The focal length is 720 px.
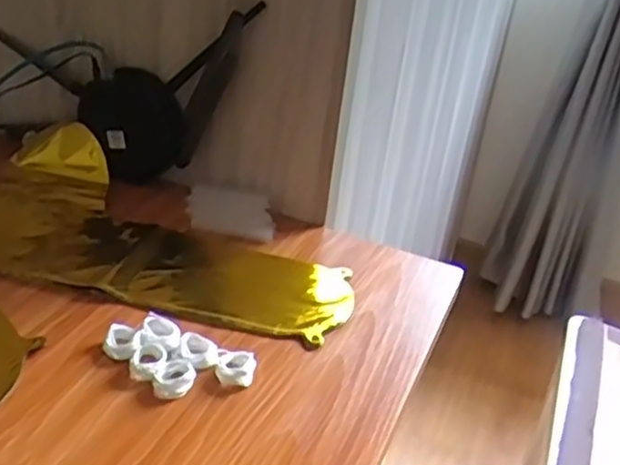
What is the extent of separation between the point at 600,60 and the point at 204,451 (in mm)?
1467

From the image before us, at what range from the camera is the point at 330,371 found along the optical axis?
0.529m

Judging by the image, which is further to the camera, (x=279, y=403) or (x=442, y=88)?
(x=442, y=88)

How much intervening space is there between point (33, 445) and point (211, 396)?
119 mm

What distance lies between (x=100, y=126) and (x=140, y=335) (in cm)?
29.8

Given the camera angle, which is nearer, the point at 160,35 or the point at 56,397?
the point at 56,397

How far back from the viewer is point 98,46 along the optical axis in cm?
74.2

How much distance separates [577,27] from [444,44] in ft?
2.632

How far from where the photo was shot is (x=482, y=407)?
4.676 ft

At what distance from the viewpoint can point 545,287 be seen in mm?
1905

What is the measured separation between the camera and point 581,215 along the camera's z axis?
1.744 meters

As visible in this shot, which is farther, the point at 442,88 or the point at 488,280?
the point at 488,280

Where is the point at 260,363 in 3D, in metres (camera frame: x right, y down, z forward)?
(-0.036, 0.095, 0.523)

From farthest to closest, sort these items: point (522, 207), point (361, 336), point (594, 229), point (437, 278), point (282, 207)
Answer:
1. point (522, 207)
2. point (594, 229)
3. point (282, 207)
4. point (437, 278)
5. point (361, 336)

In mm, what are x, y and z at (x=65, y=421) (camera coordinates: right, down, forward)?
(-155, 120, 451)

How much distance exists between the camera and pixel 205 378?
50.3 centimetres

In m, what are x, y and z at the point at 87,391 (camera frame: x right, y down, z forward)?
(-0.149, 0.107, 0.479)

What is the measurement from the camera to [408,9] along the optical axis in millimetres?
803

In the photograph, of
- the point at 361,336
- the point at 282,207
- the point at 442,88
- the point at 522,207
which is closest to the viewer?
the point at 361,336

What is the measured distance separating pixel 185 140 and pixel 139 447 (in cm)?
36.7

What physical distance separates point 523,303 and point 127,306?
1527 millimetres

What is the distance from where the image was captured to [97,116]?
740 millimetres

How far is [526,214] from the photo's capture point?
1.880 m
